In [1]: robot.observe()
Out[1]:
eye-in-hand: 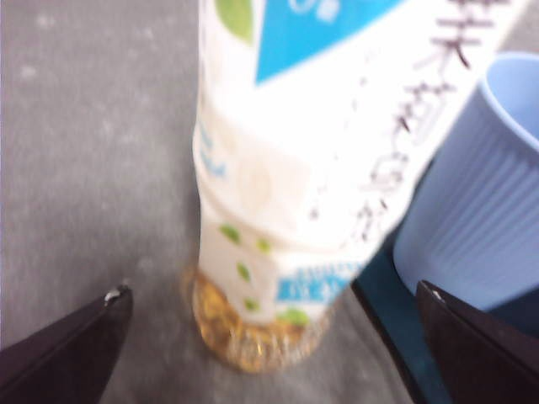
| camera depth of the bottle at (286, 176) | 7.8 cm |
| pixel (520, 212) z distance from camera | 13.6 cm |
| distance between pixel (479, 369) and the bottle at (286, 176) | 6.4 cm |
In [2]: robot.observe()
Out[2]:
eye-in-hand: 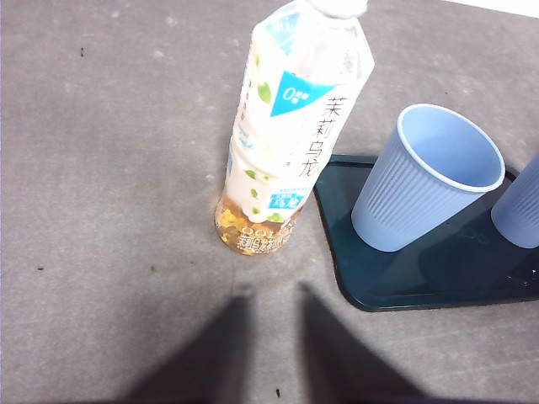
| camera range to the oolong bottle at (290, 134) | 20.3 cm |
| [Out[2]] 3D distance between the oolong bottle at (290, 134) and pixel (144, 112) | 21.6 cm |
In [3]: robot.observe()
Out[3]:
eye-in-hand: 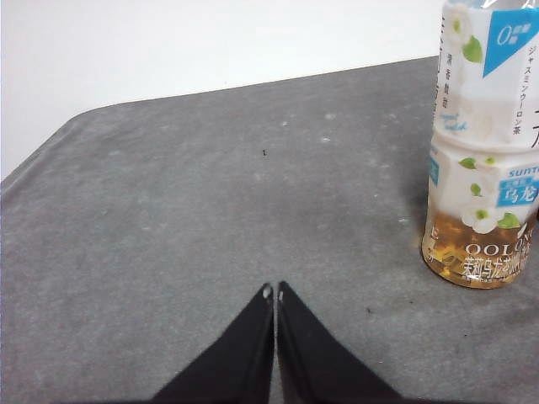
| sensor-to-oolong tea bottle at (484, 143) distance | 19.7 cm |
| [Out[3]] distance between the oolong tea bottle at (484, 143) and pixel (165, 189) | 31.6 cm |
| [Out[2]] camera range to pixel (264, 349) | 26.5 cm |
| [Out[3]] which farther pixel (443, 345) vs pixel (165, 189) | pixel (165, 189) |
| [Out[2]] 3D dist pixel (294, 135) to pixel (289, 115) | 1.5 cm |
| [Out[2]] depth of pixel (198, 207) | 31.9 cm |
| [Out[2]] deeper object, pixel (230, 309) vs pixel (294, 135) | pixel (294, 135) |
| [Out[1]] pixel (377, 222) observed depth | 9.3 cm |
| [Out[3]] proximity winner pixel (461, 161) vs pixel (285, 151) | pixel (461, 161) |
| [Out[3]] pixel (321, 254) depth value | 29.9 cm |
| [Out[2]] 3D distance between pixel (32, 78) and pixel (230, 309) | 36.1 cm |
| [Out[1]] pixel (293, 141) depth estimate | 7.2 cm |
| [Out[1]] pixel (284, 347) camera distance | 14.8 cm |
